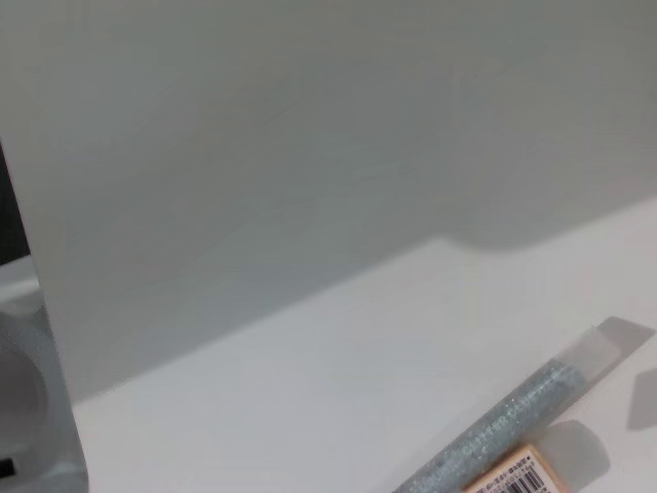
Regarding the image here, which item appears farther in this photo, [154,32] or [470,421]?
[154,32]

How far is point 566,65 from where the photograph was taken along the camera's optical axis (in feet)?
0.873

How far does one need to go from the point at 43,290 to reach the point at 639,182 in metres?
0.252

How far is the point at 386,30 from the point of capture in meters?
0.279

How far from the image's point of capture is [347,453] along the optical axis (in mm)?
243

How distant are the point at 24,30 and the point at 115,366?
168 mm

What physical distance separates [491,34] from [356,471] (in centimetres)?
19.2

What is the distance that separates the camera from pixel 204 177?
273 mm

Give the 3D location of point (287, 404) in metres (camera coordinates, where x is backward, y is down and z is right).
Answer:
(-0.249, 0.062, -0.019)

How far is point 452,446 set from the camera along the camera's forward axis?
0.780 ft

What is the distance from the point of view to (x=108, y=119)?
28.4 cm

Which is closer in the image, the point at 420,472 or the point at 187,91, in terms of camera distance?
the point at 420,472

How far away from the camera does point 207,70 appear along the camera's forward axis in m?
0.283

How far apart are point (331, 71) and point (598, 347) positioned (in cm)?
16.0

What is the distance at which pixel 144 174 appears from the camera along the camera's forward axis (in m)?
0.276

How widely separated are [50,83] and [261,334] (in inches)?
6.09

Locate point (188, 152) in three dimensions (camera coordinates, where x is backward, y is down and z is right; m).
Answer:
(-0.276, -0.042, -0.065)

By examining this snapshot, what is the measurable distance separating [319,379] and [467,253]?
79mm

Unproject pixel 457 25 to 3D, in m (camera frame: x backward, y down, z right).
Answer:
(-0.276, -0.098, 0.054)

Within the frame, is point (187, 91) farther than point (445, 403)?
Yes

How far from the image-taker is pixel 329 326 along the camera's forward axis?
0.253 m
